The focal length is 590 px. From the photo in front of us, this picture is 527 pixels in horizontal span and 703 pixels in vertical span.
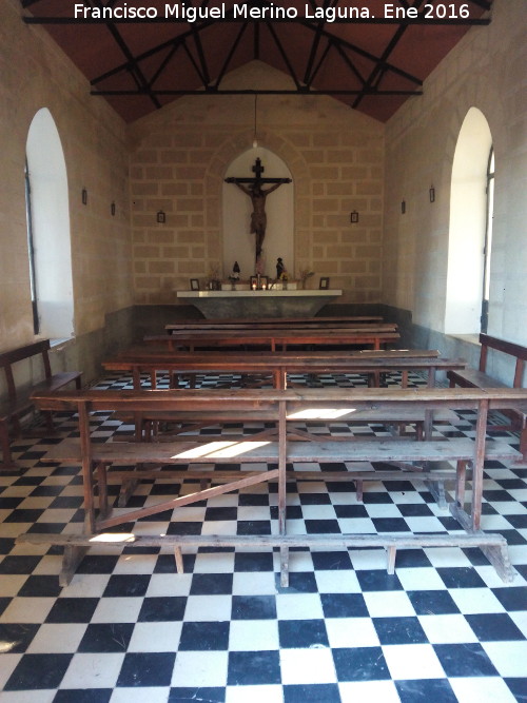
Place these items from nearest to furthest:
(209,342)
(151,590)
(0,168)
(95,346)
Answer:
1. (151,590)
2. (0,168)
3. (209,342)
4. (95,346)

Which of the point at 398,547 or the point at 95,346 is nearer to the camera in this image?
the point at 398,547

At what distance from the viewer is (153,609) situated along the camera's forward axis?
2.62 m

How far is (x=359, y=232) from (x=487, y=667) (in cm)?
863

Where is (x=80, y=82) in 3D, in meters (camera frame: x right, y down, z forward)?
(-2.18, -3.20, 7.03)

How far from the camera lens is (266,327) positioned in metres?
7.22

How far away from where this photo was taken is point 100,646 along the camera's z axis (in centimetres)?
238

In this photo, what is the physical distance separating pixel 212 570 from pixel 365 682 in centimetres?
101

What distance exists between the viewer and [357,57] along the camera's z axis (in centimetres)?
786

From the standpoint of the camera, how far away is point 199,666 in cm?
225

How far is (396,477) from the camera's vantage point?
12.1ft

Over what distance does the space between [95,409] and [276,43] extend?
6.77 meters

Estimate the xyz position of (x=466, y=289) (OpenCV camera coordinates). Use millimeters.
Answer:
(2388, -732, 6941)

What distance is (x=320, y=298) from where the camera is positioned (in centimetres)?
928

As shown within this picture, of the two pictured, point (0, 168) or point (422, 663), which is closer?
point (422, 663)

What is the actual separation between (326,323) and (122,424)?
3.24 meters

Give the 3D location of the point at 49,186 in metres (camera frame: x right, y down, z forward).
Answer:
(-2.36, -1.82, 6.50)

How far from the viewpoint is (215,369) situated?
175 inches

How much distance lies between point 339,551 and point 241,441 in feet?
2.60

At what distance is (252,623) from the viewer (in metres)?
2.50

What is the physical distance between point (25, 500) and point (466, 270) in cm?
536

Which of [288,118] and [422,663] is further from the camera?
[288,118]

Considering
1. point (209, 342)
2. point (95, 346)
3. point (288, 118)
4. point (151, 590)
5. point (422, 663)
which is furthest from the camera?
point (288, 118)
